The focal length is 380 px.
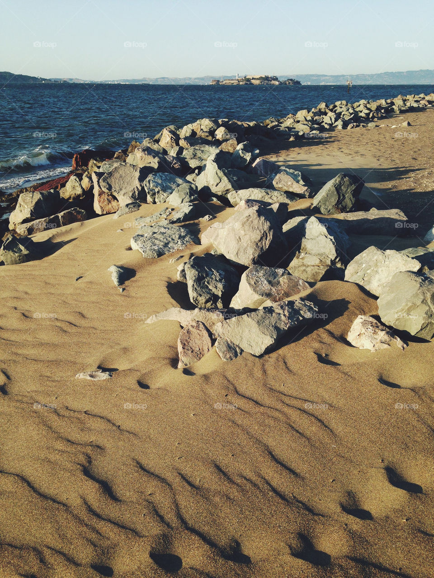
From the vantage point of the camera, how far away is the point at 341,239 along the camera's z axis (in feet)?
17.3

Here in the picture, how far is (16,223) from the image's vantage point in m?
9.41

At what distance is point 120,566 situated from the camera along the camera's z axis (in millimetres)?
2182

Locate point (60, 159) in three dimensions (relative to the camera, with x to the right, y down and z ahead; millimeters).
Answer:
(-6976, -5795, 16750)

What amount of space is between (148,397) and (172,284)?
2.09 metres

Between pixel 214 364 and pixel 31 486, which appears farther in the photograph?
pixel 214 364

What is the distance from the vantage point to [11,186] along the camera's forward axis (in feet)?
43.2

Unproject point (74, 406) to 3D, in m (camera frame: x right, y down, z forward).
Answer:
(-1.30, 1.08, 3.42)

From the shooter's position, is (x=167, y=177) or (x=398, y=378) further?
(x=167, y=177)

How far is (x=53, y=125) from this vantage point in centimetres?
2439

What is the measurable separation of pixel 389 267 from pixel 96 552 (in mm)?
3960

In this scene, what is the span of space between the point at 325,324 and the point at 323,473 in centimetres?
172

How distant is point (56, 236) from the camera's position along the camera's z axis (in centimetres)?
757

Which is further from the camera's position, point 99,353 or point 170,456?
point 99,353

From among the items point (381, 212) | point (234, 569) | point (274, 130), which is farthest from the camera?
point (274, 130)

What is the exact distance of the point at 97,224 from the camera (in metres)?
7.70

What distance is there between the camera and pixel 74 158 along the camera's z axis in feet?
44.9

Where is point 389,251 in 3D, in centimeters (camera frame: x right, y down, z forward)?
(211, -46, 459)

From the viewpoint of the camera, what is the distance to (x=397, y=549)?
2.15 m

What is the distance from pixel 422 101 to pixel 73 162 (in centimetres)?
2845

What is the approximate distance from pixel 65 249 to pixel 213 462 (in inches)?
215

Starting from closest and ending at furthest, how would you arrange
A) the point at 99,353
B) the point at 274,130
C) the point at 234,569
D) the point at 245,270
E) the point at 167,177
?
the point at 234,569
the point at 99,353
the point at 245,270
the point at 167,177
the point at 274,130

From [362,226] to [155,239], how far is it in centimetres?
352
